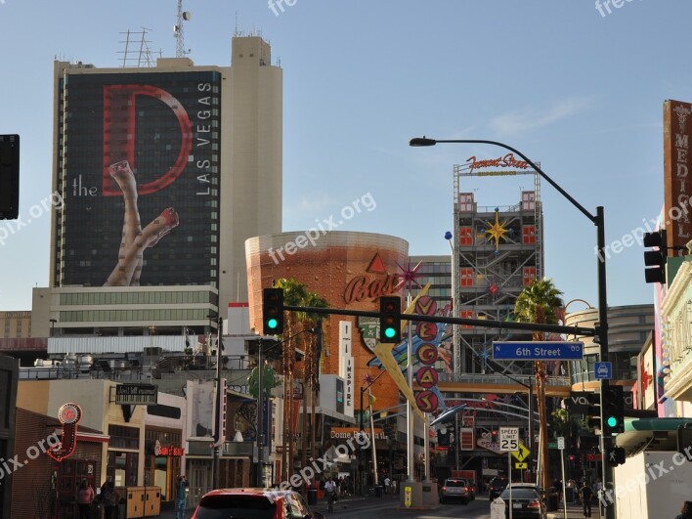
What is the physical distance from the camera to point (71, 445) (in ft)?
137

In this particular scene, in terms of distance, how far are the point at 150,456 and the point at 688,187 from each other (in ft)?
94.9

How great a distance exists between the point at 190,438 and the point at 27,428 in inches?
866

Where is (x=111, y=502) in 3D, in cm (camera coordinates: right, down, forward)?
(-849, 882, 4099)

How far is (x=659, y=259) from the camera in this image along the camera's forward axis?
2555 centimetres

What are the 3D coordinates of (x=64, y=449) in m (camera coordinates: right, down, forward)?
(-10.34, 6.95, 41.46)

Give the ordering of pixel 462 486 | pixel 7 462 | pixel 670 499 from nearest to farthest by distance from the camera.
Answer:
pixel 670 499 → pixel 7 462 → pixel 462 486

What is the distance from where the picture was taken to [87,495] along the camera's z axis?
39930 millimetres

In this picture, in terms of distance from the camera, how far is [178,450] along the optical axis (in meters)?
59.4

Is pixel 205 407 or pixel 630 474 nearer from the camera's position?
pixel 630 474

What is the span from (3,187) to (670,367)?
19.9 m

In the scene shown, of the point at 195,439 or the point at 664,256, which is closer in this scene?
the point at 664,256

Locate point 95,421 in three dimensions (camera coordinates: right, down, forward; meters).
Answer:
(-10.75, 6.95, 48.46)

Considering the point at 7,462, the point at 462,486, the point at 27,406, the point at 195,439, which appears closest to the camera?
the point at 7,462

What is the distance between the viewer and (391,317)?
25.6m

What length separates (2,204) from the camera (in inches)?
711

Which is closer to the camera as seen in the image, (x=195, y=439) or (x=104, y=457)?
(x=104, y=457)

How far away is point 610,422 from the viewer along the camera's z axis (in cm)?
2543

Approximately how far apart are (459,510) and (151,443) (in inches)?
730

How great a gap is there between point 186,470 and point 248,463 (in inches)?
380

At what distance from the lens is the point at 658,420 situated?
2987cm

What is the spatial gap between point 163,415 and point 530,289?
22.1 metres

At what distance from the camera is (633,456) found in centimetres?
3058
